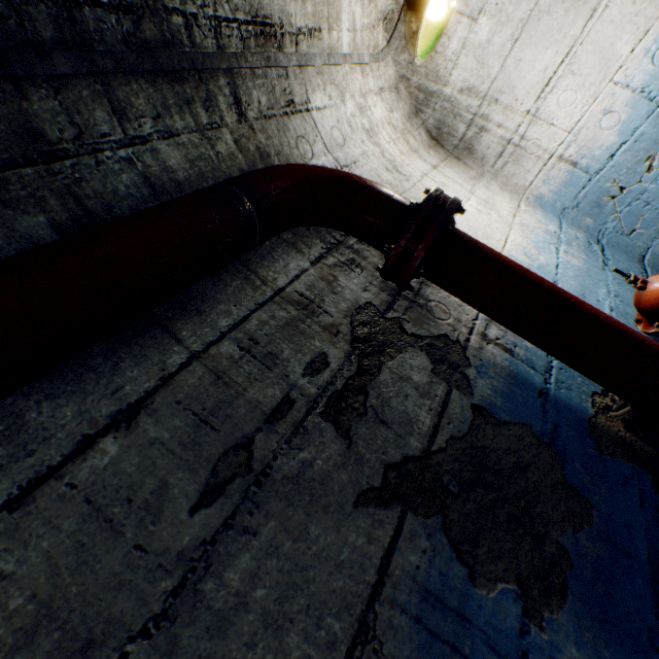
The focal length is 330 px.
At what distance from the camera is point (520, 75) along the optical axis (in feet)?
7.76

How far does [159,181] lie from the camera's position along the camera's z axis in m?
1.06

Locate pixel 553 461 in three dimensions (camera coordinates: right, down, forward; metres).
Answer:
(0.71, 0.42, 1.04)

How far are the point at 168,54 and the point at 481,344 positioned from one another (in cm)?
150

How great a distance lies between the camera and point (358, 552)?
0.73 metres

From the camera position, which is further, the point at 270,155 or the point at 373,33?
the point at 373,33

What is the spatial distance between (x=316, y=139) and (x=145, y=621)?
1874 millimetres

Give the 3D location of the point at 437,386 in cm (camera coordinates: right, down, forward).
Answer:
(36, 19, 110)

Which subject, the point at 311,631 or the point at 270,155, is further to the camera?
the point at 270,155

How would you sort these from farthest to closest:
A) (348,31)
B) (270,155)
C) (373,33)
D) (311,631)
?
(373,33) > (348,31) > (270,155) > (311,631)

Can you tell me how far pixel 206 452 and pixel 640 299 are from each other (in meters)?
2.10

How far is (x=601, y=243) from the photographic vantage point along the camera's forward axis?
8.11 ft

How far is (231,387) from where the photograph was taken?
882 mm

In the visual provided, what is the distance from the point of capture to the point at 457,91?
8.38 ft

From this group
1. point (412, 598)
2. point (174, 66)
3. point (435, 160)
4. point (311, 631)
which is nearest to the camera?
point (311, 631)

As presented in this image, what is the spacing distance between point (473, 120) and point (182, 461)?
3.11m

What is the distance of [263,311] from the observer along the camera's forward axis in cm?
108

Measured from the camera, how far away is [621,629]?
785 millimetres

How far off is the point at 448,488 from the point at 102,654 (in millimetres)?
779

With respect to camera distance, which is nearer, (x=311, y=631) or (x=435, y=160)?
(x=311, y=631)

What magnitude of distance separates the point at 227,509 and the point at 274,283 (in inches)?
27.9

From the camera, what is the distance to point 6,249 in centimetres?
77

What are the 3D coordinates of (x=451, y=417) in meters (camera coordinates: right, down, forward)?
(0.38, 0.28, 1.04)
